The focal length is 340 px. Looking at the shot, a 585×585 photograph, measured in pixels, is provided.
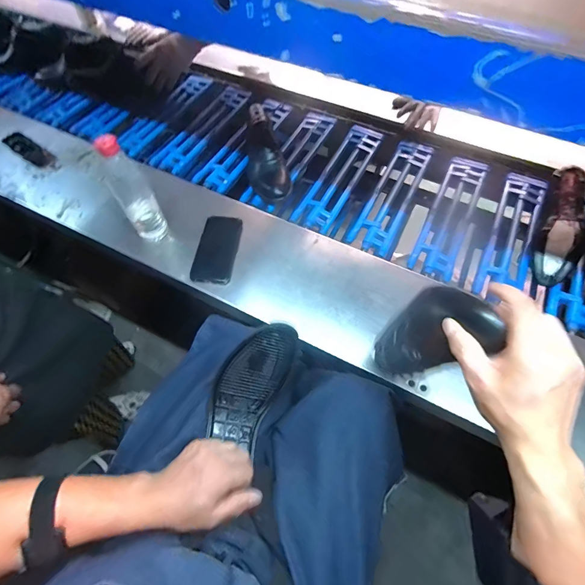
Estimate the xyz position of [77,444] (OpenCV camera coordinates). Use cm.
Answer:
(-64.0, 45.2, 102.8)

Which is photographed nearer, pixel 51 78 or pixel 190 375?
pixel 190 375

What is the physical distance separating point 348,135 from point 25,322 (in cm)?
92.9

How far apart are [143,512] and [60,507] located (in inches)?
3.19

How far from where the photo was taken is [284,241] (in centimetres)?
72.5

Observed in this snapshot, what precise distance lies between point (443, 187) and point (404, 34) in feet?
1.950

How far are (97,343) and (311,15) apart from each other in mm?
972

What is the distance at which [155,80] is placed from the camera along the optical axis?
1.048m

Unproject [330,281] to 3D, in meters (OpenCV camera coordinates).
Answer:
(0.077, -0.022, 0.676)

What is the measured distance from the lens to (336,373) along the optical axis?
22.70 inches

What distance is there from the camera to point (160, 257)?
75.3 cm

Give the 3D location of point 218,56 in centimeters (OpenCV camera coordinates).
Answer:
(-28.9, -93.1, 131.5)

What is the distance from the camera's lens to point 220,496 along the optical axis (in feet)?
1.318

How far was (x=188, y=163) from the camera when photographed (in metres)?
0.945

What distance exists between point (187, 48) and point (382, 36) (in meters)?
0.893

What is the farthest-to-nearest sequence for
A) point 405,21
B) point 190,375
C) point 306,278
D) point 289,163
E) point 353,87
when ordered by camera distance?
point 353,87 > point 289,163 > point 306,278 > point 190,375 > point 405,21

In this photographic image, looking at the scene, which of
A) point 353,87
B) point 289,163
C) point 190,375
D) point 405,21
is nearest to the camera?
point 405,21

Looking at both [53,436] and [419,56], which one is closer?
[419,56]

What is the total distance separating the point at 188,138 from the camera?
3.204 feet

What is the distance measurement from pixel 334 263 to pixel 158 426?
434 mm

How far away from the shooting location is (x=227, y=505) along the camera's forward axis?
1.318 feet

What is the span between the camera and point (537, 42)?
11.99 inches

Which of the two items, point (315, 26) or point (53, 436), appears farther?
point (53, 436)
